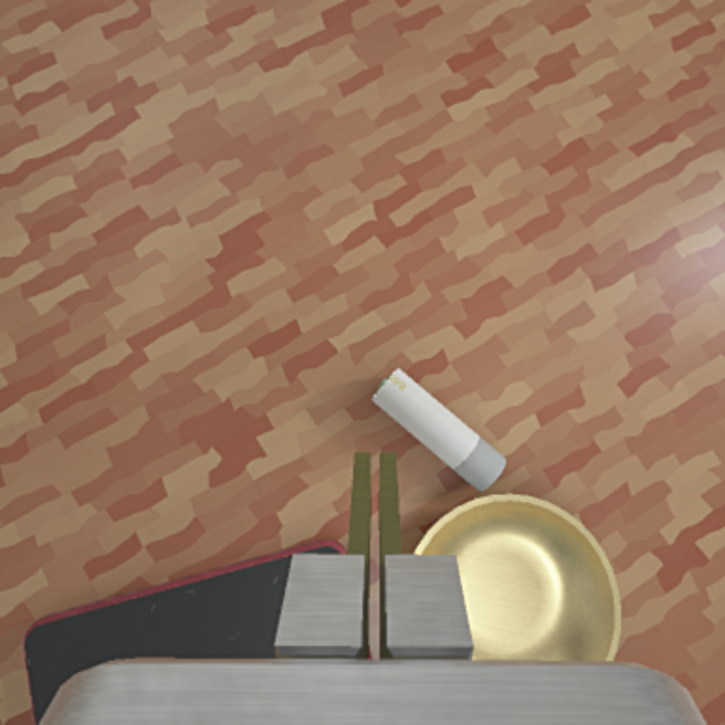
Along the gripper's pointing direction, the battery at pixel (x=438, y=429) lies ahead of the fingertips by 6.8 centimetres.
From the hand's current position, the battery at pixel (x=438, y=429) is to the right.
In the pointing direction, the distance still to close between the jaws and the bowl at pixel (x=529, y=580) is 4.2 centimetres.
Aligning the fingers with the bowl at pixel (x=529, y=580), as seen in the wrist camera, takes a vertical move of 10.1 centimetres down.
